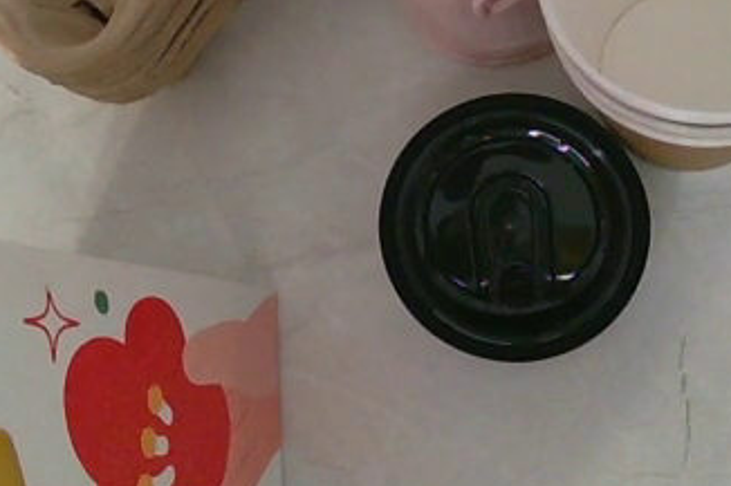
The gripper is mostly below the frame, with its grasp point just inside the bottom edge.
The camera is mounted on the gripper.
Relative to the camera, the paper bag @ column 119, row 433 sits at a depth of 23.6 cm.
For alignment with the paper bag @ column 119, row 433, the direction of travel is left.
Centering the tool tip on the takeout coffee @ column 519, row 227 calls for a sideways translation of 4.8 cm right.
The takeout coffee @ column 519, row 227 lies ahead of the gripper tips, along the gripper axis, by 19.9 cm.
